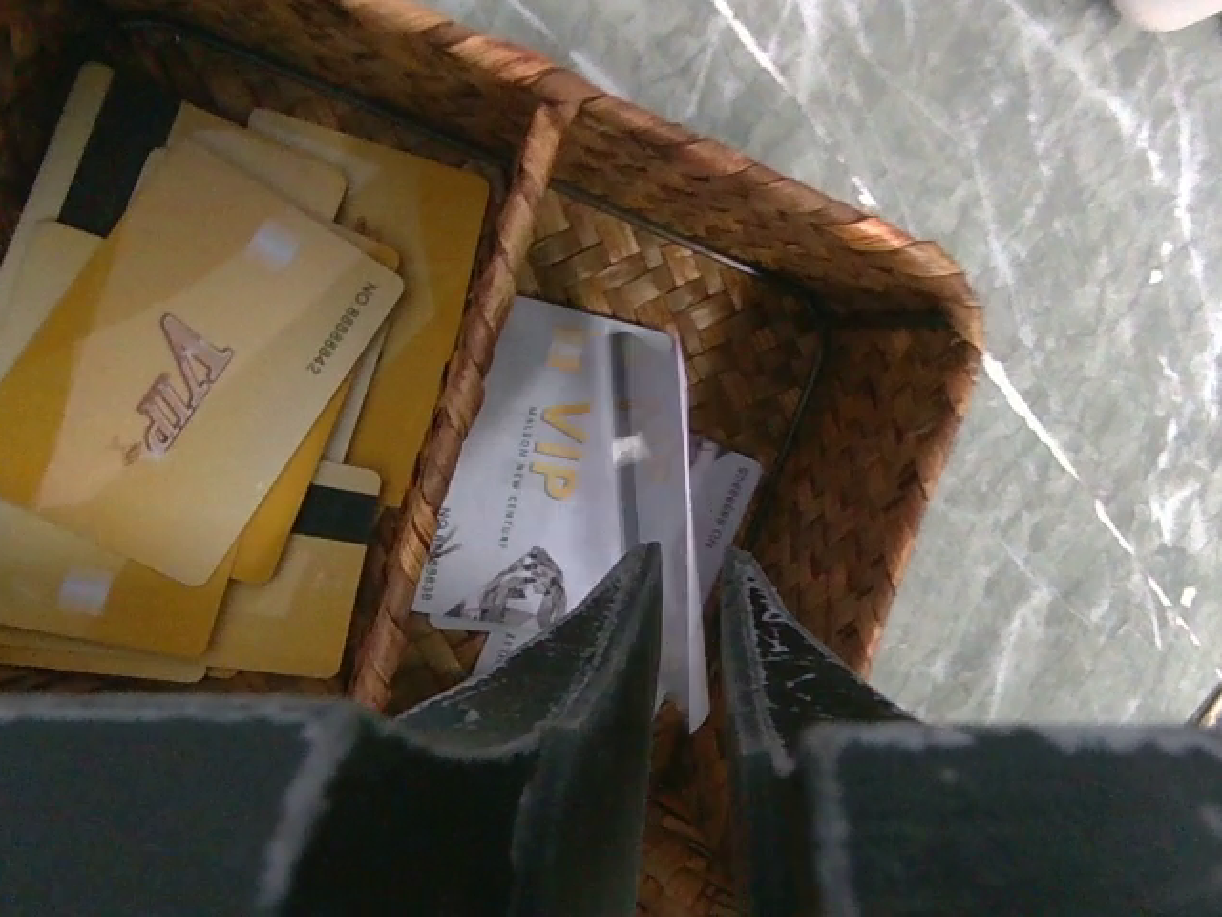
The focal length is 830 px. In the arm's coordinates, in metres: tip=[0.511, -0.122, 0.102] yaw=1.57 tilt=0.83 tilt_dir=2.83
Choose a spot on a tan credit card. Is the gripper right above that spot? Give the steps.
Tan credit card: pixel (134, 434)
Spot straight below the gripper: (611, 495)
Error right in the picture ≈ -0.108 m
Error up in the picture ≈ 0.020 m
Picture right, in the arm's axes = (cos(yaw), sin(yaw)) = (cos(1.57), sin(1.57)) = (0.001, 1.000)
Picture up, in the arm's axes = (-sin(yaw), cos(yaw)) = (-1.000, 0.001)
Move = error right * picture right + error up * picture up = -0.108 * (0.001, 1.000) + 0.020 * (-1.000, 0.001) = (-0.020, -0.108) m
Target = tip + move = (0.511, -0.122) + (-0.020, -0.108) = (0.491, -0.230) m
Length of the move = sqrt((-0.020)^2 + (-0.108)^2) = 0.110 m
Lined up (within 0.02 m)? 0.110 >= 0.02, so no
